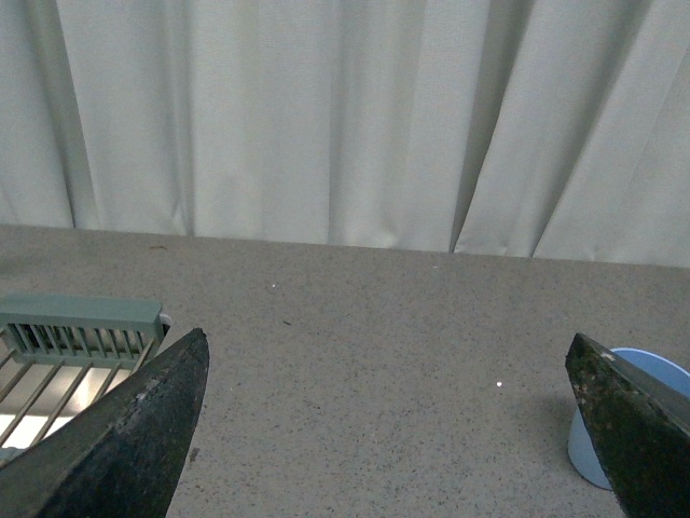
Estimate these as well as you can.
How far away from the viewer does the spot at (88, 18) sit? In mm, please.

499 mm.

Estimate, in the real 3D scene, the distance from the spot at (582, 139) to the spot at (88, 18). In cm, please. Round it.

My estimate is 64 cm.

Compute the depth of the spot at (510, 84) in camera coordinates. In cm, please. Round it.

Roughly 52 cm from the viewpoint.

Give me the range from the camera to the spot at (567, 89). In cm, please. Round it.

54 cm.

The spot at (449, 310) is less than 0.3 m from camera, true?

no

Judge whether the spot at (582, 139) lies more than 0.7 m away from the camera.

no

